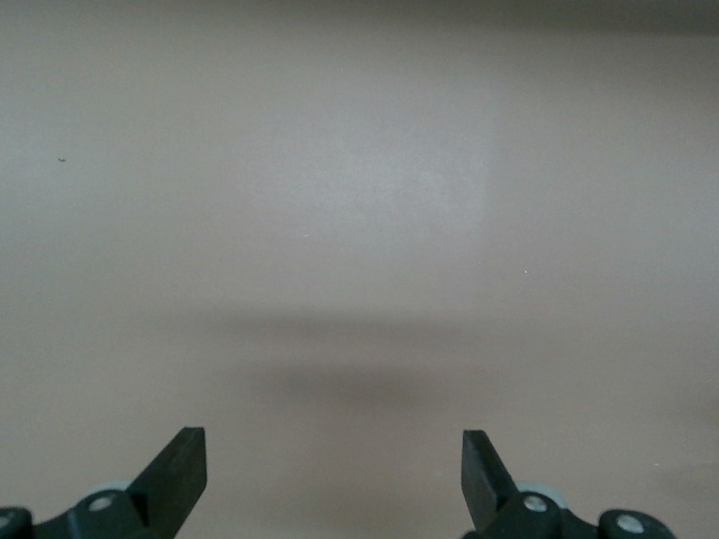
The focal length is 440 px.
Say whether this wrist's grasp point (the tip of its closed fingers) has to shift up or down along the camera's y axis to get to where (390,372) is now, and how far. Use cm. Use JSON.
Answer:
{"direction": "down", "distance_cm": 6.2}

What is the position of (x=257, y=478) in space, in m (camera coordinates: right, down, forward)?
(-0.138, 0.269, 0.568)

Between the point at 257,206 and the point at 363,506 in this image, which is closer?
the point at 257,206

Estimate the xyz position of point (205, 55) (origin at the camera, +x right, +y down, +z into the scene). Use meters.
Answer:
(-0.189, -0.262, 0.517)

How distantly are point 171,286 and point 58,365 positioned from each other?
181mm

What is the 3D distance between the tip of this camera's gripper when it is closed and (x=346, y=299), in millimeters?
382

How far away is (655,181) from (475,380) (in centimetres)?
33.1

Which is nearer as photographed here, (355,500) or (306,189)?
(306,189)

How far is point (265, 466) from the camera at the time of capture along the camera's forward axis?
56.7 cm

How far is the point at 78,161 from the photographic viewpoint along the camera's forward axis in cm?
52.8

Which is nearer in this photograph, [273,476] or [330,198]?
[330,198]

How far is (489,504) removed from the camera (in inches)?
4.59

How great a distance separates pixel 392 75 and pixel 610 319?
406 mm

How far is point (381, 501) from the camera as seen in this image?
0.57 metres

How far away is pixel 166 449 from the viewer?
0.435ft

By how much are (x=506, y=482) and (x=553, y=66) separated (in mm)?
539

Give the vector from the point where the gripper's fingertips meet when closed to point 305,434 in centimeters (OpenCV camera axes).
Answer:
(-6.5, 14.5, 39.8)

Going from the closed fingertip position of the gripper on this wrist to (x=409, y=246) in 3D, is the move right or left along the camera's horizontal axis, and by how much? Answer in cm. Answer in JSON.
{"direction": "right", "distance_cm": 6.8}

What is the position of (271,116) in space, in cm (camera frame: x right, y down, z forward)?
(-11.1, -19.1, 52.4)

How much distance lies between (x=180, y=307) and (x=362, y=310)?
22.9 cm

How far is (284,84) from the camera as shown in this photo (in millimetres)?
520

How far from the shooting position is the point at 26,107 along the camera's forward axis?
1.712 ft

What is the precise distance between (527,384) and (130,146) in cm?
57.7

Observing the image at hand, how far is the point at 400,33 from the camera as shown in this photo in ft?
1.69

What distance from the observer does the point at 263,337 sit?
55.0 cm
